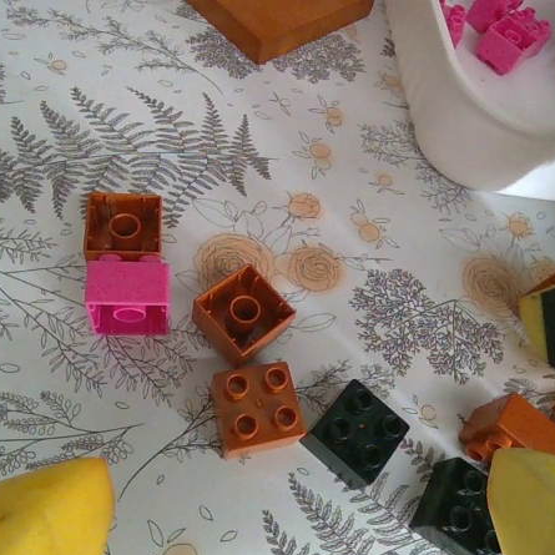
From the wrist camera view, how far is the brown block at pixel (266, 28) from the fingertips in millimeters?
296mm.
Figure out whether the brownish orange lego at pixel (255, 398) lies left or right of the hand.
It's left for the brownish orange lego at pixel (255, 398).
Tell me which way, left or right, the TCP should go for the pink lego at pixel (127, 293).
It's left for the pink lego at pixel (127, 293).
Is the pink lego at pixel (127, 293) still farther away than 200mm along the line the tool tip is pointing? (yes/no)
No.
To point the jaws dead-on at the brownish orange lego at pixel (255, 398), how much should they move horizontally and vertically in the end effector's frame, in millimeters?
To line the gripper up with the brownish orange lego at pixel (255, 398) in its own frame, it should move 17mm left and 48mm down.
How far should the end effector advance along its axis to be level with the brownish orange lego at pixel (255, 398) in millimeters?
It's 88mm.
